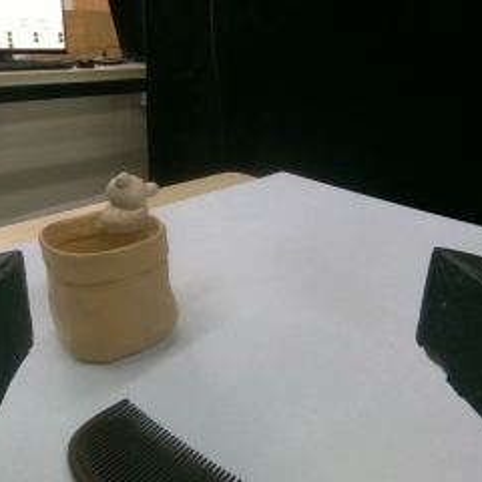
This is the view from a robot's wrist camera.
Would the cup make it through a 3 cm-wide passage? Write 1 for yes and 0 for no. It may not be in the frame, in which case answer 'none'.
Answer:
0
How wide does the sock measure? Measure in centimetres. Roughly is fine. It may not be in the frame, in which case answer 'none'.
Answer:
none
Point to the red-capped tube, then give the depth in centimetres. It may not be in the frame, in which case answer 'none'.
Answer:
none
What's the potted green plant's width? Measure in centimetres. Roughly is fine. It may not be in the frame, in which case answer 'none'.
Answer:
none
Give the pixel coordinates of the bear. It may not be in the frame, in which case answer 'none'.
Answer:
[127, 201]
